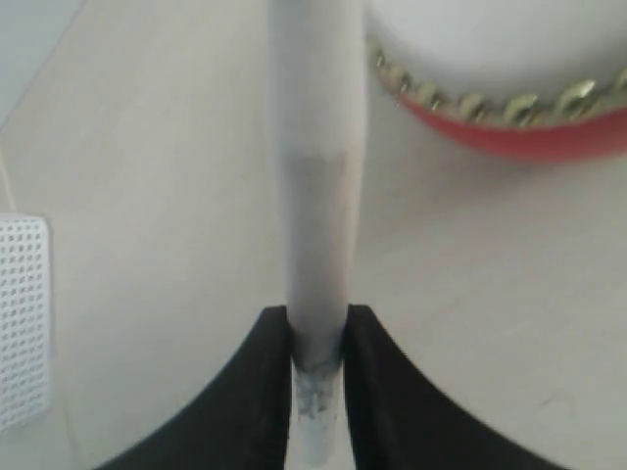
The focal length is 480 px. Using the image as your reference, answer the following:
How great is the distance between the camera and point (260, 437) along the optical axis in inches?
2.59

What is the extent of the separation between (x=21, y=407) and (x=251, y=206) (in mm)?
326

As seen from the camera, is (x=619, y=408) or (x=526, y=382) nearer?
(x=619, y=408)

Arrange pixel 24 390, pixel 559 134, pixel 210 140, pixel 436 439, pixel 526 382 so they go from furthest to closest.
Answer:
pixel 24 390
pixel 210 140
pixel 526 382
pixel 559 134
pixel 436 439

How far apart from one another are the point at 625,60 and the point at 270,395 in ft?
0.34

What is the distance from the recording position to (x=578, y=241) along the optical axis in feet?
0.68

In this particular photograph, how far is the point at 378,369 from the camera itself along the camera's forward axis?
0.09 metres

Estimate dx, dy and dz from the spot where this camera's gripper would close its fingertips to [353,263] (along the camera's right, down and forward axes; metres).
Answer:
(0.022, -0.003, 0.152)

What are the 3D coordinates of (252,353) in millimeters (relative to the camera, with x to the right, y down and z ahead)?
(-11, 27, 91)

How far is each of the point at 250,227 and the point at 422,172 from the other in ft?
0.41

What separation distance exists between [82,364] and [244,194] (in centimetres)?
25.4

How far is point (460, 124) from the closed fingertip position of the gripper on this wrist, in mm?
74

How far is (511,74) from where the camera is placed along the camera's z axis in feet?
0.39

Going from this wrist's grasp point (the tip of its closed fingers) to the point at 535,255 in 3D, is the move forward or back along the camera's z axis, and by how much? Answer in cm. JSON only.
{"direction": "forward", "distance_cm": 9.8}

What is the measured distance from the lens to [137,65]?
37.4cm

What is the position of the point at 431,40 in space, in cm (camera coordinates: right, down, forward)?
(3.2, -4.6, 12.9)

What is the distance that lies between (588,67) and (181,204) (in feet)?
0.96

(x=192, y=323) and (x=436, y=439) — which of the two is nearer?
(x=436, y=439)

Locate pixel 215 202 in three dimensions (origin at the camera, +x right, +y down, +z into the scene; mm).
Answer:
(-67, -8, 334)

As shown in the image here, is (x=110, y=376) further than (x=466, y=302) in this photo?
Yes

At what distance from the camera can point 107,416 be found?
0.42 m

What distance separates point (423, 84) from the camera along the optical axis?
13.6 centimetres

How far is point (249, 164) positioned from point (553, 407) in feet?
0.70

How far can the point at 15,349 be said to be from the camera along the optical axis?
1.457 feet

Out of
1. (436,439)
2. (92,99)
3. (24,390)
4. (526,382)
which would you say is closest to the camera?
(436,439)

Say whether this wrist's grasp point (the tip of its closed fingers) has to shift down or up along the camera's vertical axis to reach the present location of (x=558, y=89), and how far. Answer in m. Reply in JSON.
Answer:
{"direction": "up", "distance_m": 0.061}

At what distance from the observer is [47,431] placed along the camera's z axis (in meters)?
0.48
